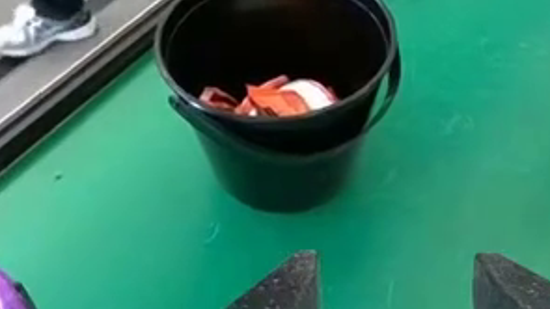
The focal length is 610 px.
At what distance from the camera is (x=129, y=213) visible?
1.431 ft

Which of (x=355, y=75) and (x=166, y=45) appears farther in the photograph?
(x=355, y=75)

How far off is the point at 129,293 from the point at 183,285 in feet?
0.112

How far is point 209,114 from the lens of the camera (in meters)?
0.338

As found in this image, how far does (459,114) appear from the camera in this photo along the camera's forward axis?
18.79 inches

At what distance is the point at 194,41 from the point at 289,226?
0.140 meters

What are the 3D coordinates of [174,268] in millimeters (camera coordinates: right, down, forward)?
(-65, 76, 405)

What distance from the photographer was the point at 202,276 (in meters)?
0.401

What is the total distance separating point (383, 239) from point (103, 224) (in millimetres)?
193

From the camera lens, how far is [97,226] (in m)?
0.431

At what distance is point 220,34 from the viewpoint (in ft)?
1.416

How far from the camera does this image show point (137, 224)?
0.430 meters

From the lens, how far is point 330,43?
44.2 cm

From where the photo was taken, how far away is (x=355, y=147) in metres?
0.386

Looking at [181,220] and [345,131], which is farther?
[181,220]

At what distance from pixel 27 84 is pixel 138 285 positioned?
151.3cm

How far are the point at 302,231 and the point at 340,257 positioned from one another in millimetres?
33

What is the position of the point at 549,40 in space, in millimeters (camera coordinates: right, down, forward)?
(249, -105, 527)

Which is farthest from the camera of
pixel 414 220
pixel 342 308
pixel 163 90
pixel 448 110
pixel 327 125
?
pixel 163 90

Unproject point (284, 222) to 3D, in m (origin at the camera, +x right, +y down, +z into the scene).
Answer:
(0.007, 0.048, 0.423)

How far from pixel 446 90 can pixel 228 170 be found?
20.7 cm

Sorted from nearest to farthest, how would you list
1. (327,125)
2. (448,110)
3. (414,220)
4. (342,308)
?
(327,125) < (342,308) < (414,220) < (448,110)

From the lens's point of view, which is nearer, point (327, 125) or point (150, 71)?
point (327, 125)
